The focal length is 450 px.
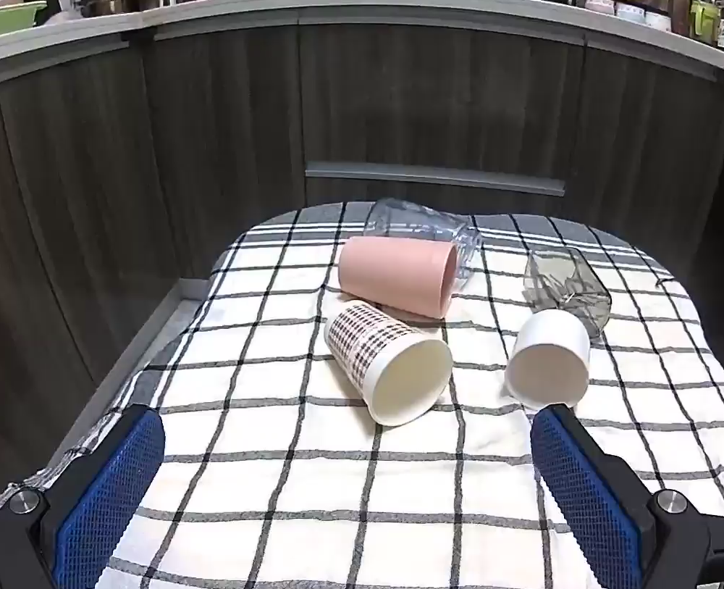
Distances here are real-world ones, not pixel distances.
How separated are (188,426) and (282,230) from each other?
33.2 cm

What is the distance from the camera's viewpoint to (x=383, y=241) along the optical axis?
0.434 meters

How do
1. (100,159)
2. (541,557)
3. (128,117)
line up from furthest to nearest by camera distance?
(128,117), (100,159), (541,557)

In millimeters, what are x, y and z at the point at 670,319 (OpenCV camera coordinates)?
(363, 32, 431)

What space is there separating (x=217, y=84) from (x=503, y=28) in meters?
0.622

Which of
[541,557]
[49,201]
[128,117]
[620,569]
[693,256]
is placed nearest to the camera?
[620,569]

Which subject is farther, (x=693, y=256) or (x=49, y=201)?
(x=693, y=256)

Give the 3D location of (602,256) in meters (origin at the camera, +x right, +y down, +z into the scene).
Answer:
(0.329, -0.049, 0.546)

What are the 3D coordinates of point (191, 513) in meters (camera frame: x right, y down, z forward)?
(-0.112, 0.147, 0.256)

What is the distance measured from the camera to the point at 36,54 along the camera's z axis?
52.4 centimetres

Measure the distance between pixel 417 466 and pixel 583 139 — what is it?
842mm

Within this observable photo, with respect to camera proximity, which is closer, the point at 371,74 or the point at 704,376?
the point at 704,376

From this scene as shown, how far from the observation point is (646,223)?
0.923 meters

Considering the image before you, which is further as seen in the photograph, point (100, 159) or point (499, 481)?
point (100, 159)

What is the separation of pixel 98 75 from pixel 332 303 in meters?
0.722

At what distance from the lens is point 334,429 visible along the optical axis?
324 millimetres

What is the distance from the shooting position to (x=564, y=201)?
935 millimetres

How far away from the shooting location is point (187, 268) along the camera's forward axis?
3.848 ft

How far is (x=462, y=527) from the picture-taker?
0.838ft

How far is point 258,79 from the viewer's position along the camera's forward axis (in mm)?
861

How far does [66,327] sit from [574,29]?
3.853 ft

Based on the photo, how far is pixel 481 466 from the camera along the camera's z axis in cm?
29.6

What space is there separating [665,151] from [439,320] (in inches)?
32.01
